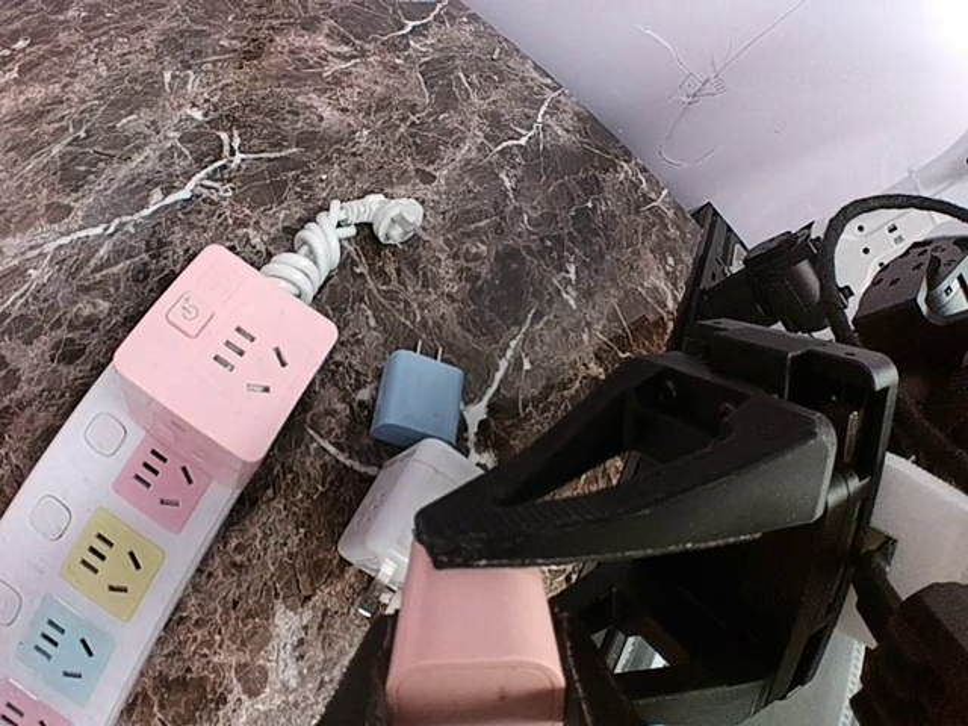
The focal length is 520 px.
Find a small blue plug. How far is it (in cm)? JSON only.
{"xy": [421, 389], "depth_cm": 26.0}
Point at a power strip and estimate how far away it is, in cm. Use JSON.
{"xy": [76, 651], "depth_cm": 13.4}
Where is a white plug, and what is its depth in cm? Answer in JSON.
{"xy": [428, 469], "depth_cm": 21.2}
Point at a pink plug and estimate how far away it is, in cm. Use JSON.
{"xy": [223, 356], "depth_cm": 15.4}
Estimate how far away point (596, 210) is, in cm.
45.7
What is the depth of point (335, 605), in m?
0.222
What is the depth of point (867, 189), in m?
0.495
